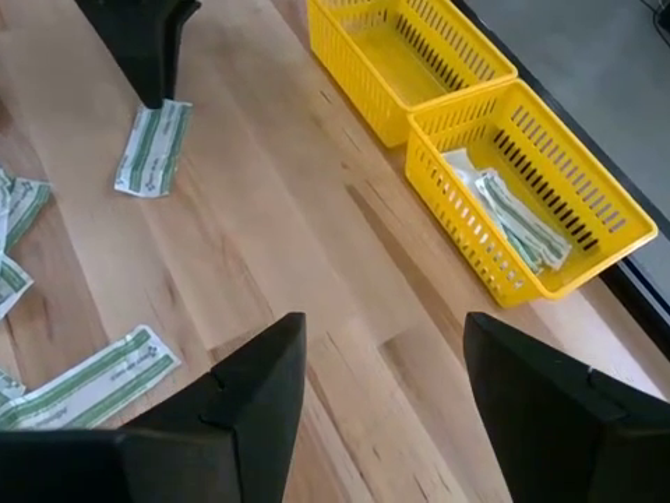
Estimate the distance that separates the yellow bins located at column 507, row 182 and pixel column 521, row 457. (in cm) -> About 31.2 cm apart.
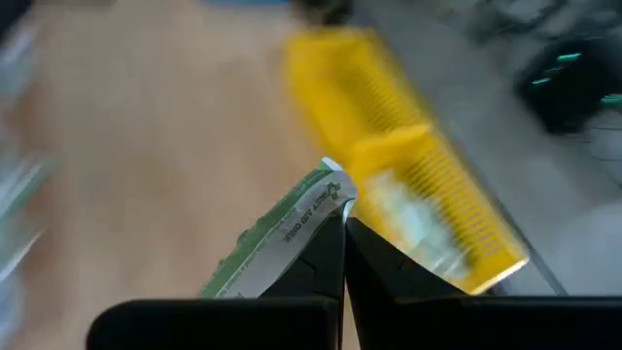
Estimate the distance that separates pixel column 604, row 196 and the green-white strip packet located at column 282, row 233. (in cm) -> About 268.1 cm apart.
